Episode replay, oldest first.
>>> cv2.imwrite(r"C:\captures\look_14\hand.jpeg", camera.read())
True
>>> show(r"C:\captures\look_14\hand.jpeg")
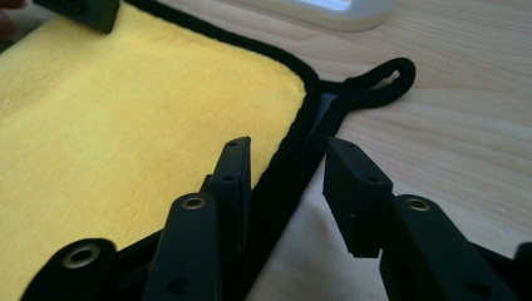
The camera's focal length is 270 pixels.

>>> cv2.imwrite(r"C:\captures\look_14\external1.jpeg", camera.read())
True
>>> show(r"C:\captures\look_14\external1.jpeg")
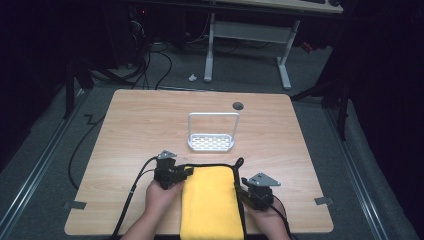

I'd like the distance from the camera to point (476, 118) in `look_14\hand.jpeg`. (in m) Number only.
0.144
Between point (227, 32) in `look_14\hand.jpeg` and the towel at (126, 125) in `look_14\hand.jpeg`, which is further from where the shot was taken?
point (227, 32) in `look_14\hand.jpeg`
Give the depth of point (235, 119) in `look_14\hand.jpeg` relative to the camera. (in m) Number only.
0.140
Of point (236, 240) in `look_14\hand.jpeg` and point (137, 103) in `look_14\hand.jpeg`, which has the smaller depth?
point (236, 240) in `look_14\hand.jpeg`
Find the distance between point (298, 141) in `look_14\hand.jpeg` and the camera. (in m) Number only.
0.133
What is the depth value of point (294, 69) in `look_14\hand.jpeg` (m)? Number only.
0.155
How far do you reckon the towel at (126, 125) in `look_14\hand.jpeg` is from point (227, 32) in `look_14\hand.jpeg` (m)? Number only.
0.087
